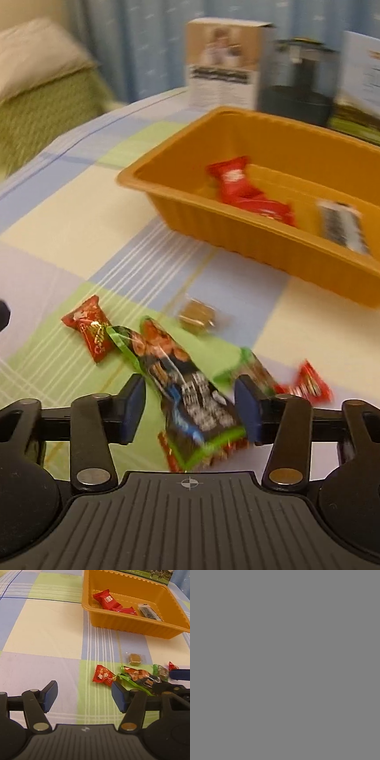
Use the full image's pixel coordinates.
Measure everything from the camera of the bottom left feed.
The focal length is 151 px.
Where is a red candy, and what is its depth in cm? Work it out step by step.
Pixel: (102, 675)
Edges: (94, 672), (115, 678)
Apparent size = √((115 − 94)² + (678 − 672)²) = 22 px
Real size ≈ 3.5 cm
Distance from the camera = focal length × real size ÷ apparent size = 151 × 3.5 ÷ 22 = 24.0 cm
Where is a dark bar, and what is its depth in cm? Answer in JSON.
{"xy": [148, 612], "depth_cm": 36.8}
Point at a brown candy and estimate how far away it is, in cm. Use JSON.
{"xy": [134, 659], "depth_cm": 27.7}
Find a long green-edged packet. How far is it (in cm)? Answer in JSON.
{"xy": [137, 678], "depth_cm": 23.5}
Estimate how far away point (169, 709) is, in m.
0.069
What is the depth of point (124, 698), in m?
0.098
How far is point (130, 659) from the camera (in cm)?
27.8
